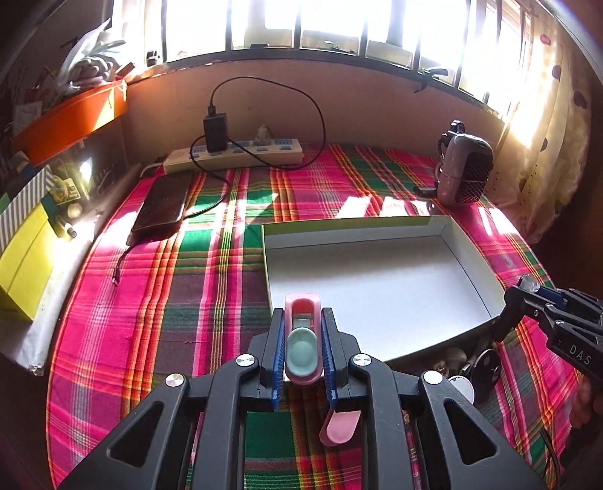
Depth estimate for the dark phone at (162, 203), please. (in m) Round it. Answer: About 0.28 m from the camera.
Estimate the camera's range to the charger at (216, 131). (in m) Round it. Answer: That's 0.34 m.
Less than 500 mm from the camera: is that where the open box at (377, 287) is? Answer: yes
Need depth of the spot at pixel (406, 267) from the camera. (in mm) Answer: Roughly 236 mm.
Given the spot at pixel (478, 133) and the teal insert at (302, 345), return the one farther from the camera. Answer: The spot at pixel (478, 133) is deeper.
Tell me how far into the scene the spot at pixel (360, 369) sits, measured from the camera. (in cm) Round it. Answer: Somewhere near 7 cm.
